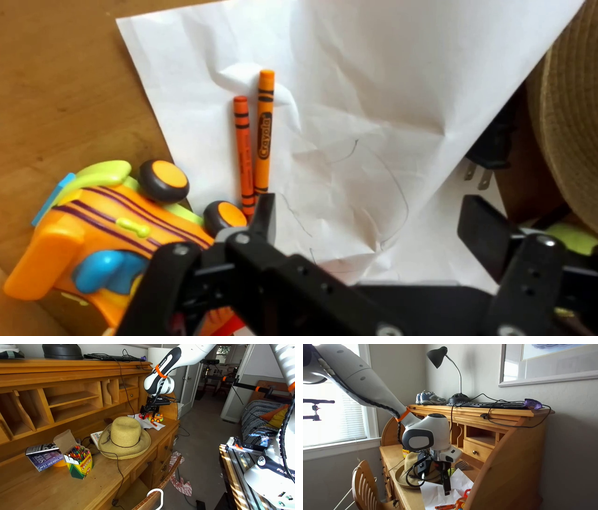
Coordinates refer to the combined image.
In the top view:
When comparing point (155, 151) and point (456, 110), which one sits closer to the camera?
point (456, 110)

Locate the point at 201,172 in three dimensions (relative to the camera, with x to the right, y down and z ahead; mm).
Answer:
(-60, 2, 203)

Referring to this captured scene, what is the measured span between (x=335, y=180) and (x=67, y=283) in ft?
0.49

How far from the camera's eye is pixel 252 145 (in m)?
0.20

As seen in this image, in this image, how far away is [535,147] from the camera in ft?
0.71

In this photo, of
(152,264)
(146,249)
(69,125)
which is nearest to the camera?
(152,264)

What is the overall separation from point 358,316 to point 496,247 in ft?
0.28

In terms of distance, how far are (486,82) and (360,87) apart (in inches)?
2.38

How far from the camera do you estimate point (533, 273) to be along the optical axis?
0.09 metres

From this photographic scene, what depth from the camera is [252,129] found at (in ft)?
0.64

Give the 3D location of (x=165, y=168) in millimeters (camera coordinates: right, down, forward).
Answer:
(-72, -1, 181)

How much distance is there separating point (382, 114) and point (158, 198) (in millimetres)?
126

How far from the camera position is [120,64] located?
0.17m

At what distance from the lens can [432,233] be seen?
246 mm

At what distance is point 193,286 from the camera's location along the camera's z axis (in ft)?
0.34

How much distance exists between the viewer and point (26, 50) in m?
0.17

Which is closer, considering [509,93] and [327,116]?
[509,93]
